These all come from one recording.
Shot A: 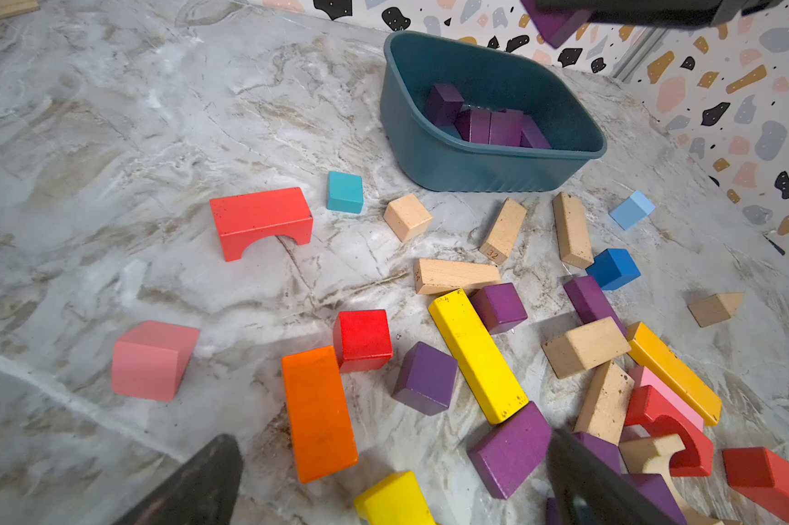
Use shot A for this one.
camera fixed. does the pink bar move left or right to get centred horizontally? left
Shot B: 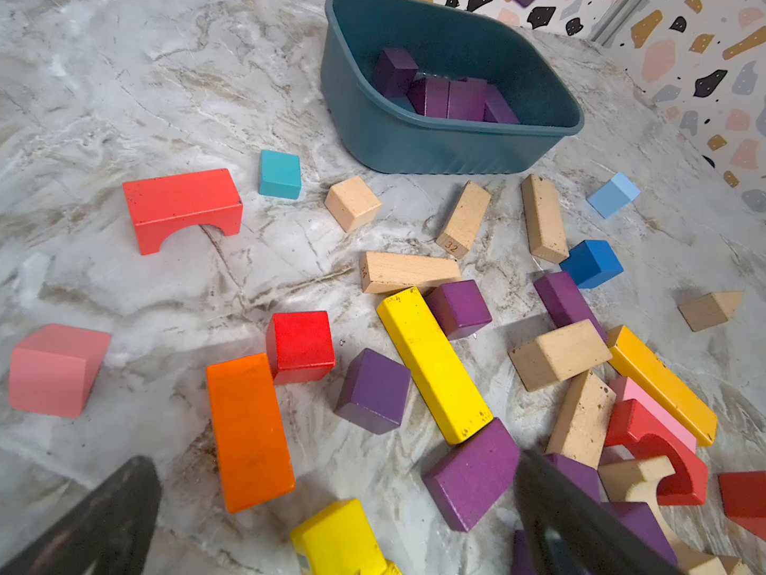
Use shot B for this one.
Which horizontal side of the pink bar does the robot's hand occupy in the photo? left
